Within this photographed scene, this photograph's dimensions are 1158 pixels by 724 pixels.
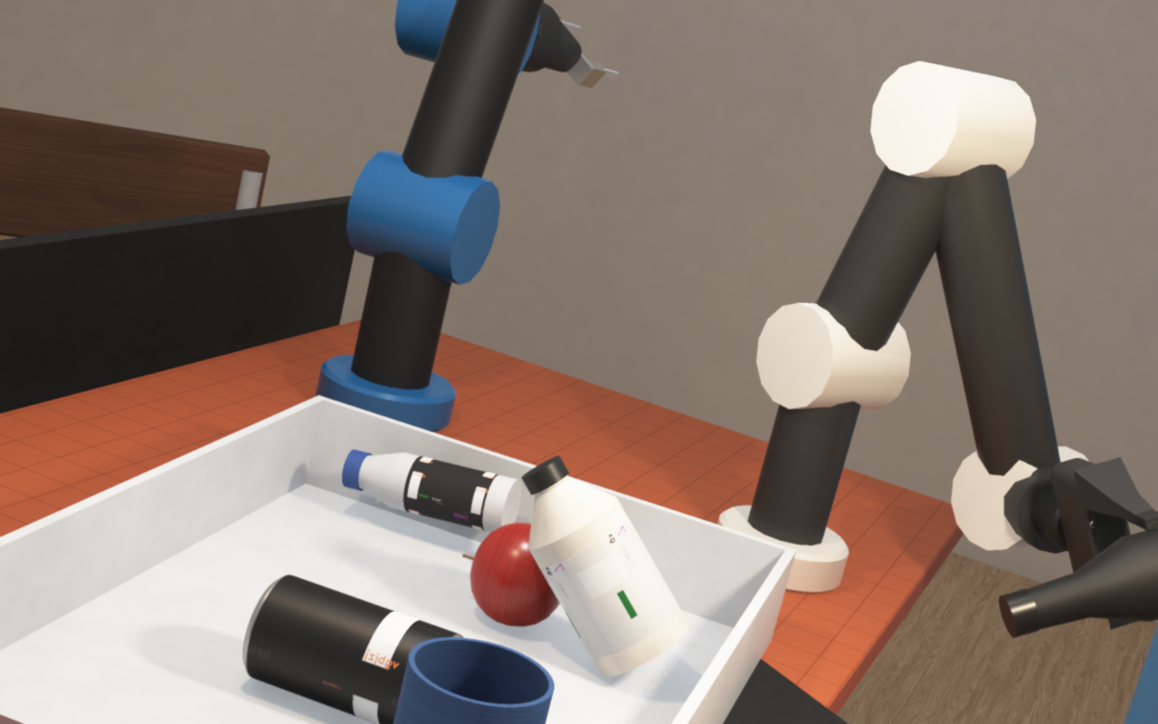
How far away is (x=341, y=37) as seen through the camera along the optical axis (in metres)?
4.665

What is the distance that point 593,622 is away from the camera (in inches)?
46.18

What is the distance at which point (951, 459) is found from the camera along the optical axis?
4258 mm

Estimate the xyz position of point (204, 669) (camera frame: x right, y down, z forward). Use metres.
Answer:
(-0.228, 0.187, 1.077)

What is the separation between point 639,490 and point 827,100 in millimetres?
2767

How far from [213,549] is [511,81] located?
57.2cm

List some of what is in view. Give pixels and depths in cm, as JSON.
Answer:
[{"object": "bottle", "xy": [600, 571], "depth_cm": 116.5}]

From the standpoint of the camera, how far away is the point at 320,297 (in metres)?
2.008

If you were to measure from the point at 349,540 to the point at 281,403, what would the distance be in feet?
1.065

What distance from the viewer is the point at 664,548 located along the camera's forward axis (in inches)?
53.13

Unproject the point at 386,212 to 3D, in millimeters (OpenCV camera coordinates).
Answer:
(-172, -134, 1588)

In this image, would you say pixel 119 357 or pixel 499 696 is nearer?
pixel 499 696

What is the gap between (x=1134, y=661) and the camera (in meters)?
3.847

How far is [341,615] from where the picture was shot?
1047 millimetres

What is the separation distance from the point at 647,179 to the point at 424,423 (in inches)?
112.58

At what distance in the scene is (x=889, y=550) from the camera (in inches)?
64.05

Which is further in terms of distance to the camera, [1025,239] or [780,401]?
[1025,239]
